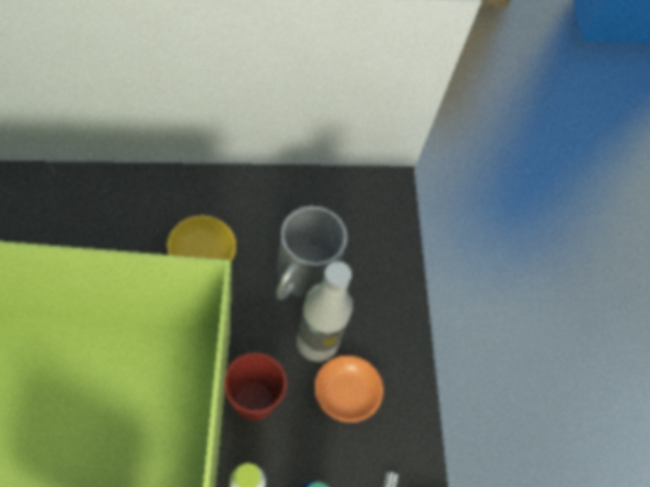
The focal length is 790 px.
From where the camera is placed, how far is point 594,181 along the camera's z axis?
2260 millimetres

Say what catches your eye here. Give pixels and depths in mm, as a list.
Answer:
- mug (309, 243): 1178 mm
- bottle (247, 486): 914 mm

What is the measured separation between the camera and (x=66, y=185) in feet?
3.888

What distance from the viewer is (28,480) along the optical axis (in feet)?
3.231

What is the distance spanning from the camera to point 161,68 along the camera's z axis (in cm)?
105.6

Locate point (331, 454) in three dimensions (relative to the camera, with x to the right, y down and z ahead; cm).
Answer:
(0.9, 28.3, 104.8)

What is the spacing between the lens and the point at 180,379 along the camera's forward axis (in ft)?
3.501

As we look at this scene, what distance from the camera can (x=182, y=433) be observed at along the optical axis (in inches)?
40.71

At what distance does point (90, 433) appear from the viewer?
102.0cm

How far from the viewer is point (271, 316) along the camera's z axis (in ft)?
3.699
